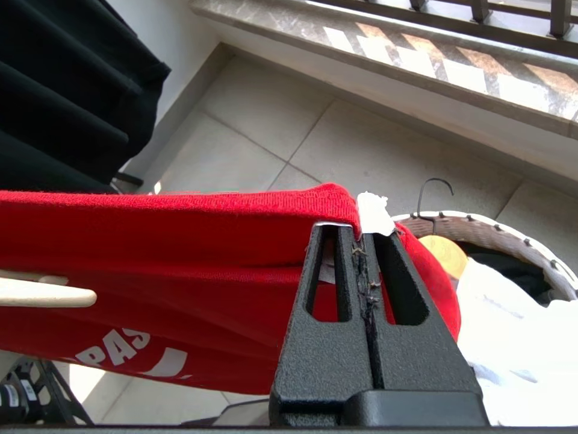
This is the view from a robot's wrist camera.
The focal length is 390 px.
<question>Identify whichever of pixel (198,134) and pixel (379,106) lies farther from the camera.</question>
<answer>In this photo, of pixel (198,134) and pixel (379,106), the more distant one is pixel (198,134).</answer>
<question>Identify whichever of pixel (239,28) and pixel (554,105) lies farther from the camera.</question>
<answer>In this photo, of pixel (239,28) and pixel (554,105), the more distant one is pixel (239,28).</answer>
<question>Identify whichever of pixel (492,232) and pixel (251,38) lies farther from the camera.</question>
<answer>In this photo, of pixel (492,232) and pixel (251,38), the more distant one is pixel (251,38).</answer>
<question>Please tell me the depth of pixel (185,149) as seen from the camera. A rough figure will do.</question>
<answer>Along the camera's viewing axis, pixel (185,149) is 154 cm out.</answer>
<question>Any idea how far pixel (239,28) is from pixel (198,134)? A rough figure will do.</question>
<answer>Pixel (239,28) and pixel (198,134) are 47 cm apart.</answer>
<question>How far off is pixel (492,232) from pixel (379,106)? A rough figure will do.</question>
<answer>Measured point to point, pixel (379,106) and pixel (492,232) are 63 cm apart.</answer>
